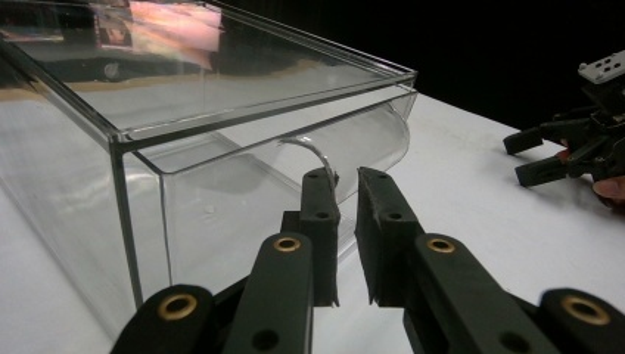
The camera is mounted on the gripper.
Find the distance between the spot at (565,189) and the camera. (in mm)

356 mm

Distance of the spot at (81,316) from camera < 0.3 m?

yes

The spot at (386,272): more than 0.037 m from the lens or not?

yes

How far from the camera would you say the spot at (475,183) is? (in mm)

331 mm

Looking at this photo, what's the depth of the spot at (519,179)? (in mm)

338 mm

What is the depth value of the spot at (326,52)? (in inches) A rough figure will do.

8 in

